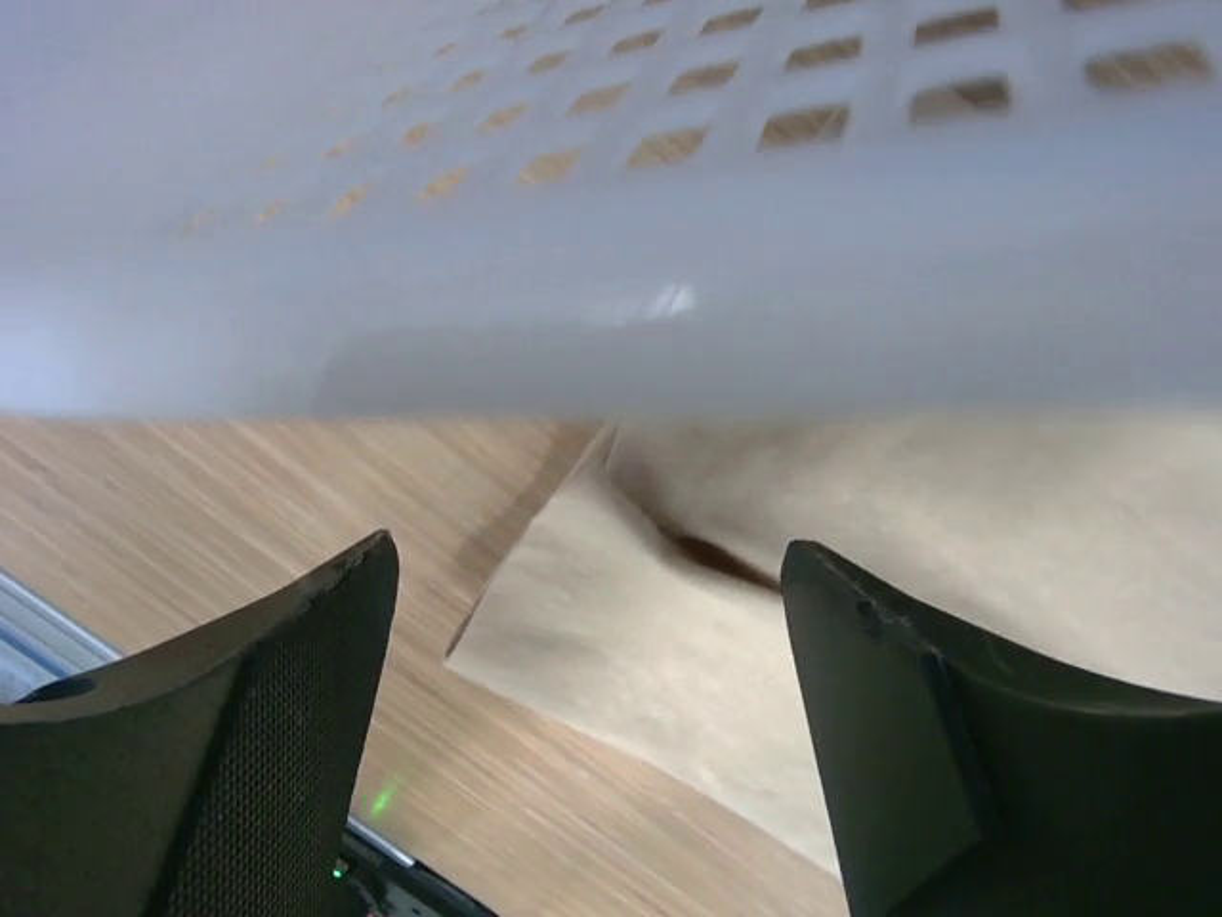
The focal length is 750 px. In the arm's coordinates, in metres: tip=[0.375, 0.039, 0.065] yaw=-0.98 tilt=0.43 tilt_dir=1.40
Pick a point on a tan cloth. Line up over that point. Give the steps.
Tan cloth: at (1066, 533)
Spot straight below the gripper: (657, 437)
Offset right in the image: about 0.093 m
Offset up in the image: about -0.005 m
Image right, in the arm's axes = (cos(yaw), sin(yaw)) = (cos(-0.98), sin(-0.98)) = (0.557, -0.830)
Image up, in the arm's axes = (-sin(yaw), cos(yaw)) = (0.830, 0.557)
Move = offset right * image right + offset up * image up = 0.093 * (0.557, -0.830) + (-0.005) * (0.830, 0.557) = (0.048, -0.080) m
Target = tip + move = (0.375, 0.039) + (0.048, -0.080) = (0.423, -0.041) m
Distance to move = sqrt(0.048^2 + (-0.080)^2) = 0.093 m
Already lined up (within 0.02 m)? 0.093 >= 0.02, so no
